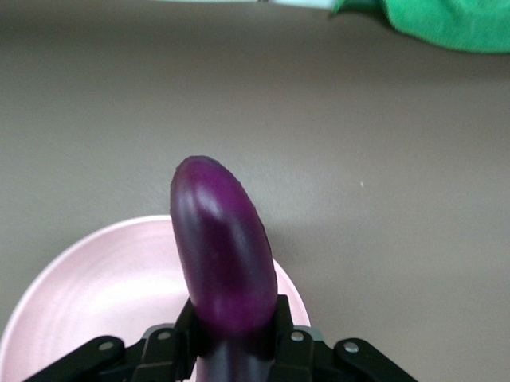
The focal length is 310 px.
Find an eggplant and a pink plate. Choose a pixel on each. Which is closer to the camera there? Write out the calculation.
Eggplant: pixel (224, 248), depth ≈ 11.6 cm
Pink plate: pixel (115, 284), depth ≈ 21.2 cm
Compare the depths: 11.6 < 21.2
Answer: eggplant
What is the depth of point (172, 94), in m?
0.239
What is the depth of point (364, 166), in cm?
25.3
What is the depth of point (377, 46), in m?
0.264
